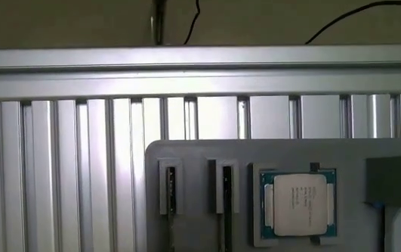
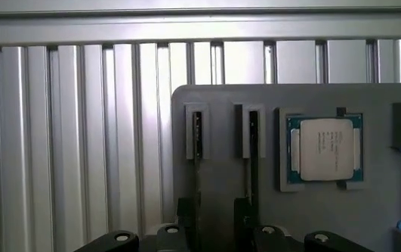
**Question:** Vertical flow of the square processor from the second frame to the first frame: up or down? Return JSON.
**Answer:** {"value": "down"}

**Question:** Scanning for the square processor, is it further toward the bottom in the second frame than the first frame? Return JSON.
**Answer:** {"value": "no"}

